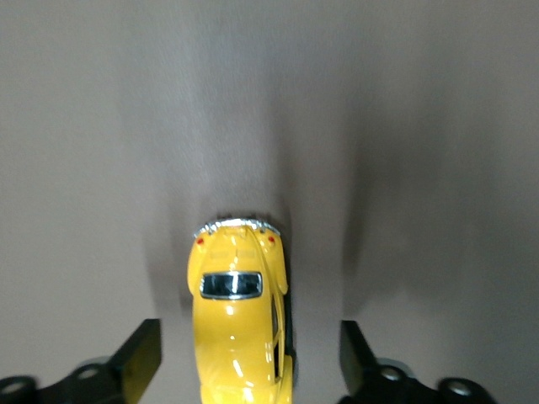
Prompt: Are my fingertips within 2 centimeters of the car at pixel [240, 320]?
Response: No.

